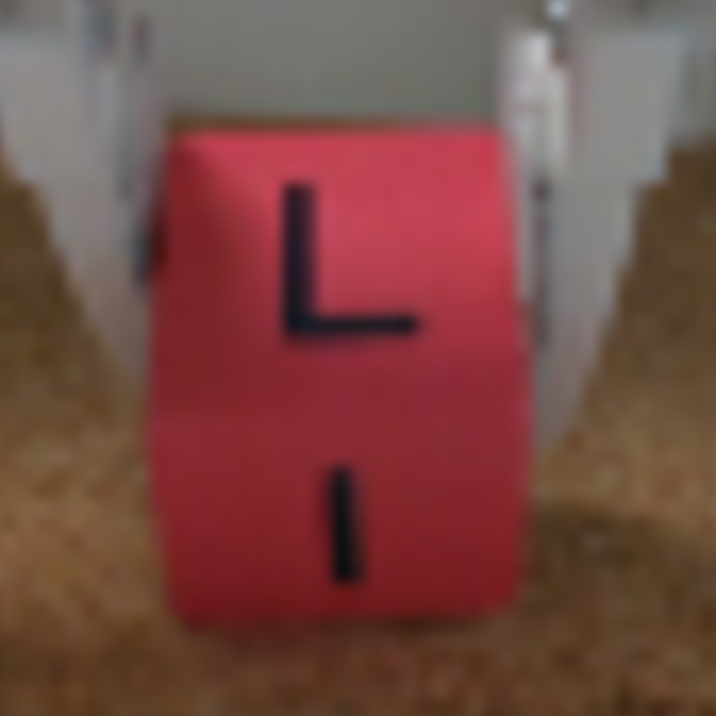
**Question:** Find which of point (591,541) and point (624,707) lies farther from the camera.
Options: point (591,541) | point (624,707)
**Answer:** point (591,541)

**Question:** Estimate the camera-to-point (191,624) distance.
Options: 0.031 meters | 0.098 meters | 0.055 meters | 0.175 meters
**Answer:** 0.175 meters

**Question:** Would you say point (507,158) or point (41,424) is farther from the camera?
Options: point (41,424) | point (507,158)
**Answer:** point (41,424)

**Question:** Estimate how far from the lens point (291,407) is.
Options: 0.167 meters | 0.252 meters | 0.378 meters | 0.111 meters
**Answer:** 0.167 meters

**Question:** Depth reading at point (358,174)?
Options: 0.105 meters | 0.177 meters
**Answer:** 0.177 meters

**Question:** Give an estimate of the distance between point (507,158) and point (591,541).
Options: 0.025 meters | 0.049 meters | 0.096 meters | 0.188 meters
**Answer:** 0.049 meters

